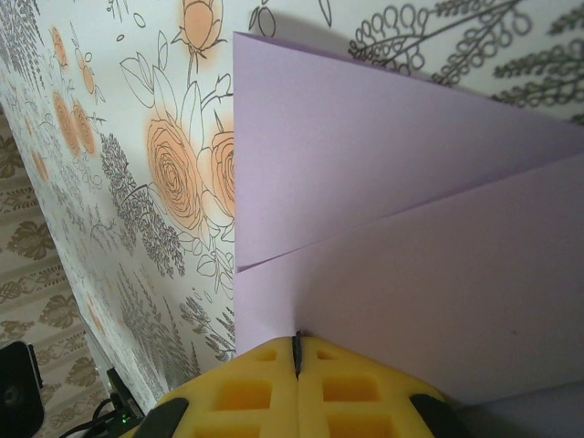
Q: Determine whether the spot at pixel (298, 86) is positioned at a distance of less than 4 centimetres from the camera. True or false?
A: False
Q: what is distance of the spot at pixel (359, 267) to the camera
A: 6.8 centimetres
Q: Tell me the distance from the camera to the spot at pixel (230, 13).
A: 7.3 centimetres
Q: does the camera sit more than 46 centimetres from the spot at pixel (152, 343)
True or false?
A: False
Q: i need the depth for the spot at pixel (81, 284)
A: 44.5 centimetres
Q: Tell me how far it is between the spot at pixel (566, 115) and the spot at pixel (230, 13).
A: 6.4 centimetres
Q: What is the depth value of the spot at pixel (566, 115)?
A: 3.8 centimetres
